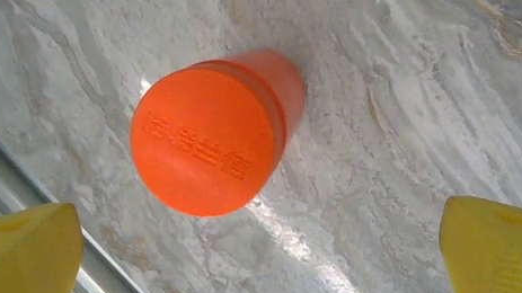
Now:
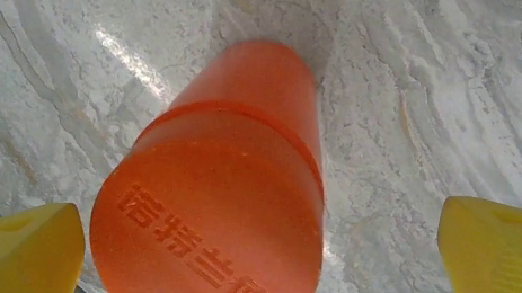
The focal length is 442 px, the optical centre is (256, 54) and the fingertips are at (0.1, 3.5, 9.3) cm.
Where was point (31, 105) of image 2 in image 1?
[84, 108]
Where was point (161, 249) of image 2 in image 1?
[174, 149]
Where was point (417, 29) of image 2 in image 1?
[376, 35]
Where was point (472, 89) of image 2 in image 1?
[425, 81]
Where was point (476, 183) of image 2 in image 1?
[437, 161]
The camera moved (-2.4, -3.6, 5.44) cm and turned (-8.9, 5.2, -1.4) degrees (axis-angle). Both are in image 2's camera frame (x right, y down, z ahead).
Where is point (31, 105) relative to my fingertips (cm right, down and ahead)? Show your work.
Match in image 1: (84, 108)
Lens distortion: small
With the camera's turn undone = (84, 108) rotated by (8.9, -5.2, 1.4) degrees = (37, 35)
Shift in y = 35 − 105 = -70 px
Pixels from centre = 35 − 54 = -19 px
Depth = (focal length × move down − pixels from centre × move ahead) / shift = (442 × (-3.6) − (-19) × 5.44) / (-70) = (-1591.2 − (-103.36)) / (-70) = -1487.84 / (-70) = 21.3 cm
Right of the camera ≈ -11.0 cm
Down from the camera ≈ 2.5 cm
Offset = (right, down, depth) − fingertips = (-11.0, 2.5, 21.3) − (0.1, 3.5, 9.3) = (-11.1, -1.0, 12.0) cm
If I closed now, would that point be between the fingertips? no
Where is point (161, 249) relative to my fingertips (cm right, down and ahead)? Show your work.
Match in image 1: (174, 149)
Lens distortion: small
With the camera's turn undone = (174, 149) rotated by (8.9, -5.2, 1.4) degrees = (132, 78)
Shift in y = 78 − 249 = -171 px
Pixels from centre = 78 − 54 = 24 px
Depth = (focal length × move down − pixels from centre × move ahead) / shift = (442 × (-3.6) − 24 × 5.44) / (-171) = (-1591.2 − 130.56) / (-171) = -1721.76 / (-171) = 10.1 cm
Right of the camera = (x − centre x) × depth / focal length = (161 − 256) × 10.1 / 442 = -2.2 cm
Down from the camera = (y − centre y) × depth / focal length = (249 − 54) × 10.1 / 442 = 4.5 cm
Offset = (right, down, depth) − fingertips = (-2.2, 4.5, 10.1) − (0.1, 3.5, 9.3) = (-2.3, 1.0, 0.8) cm
If I closed now, would that point be between the fingertips? maybe
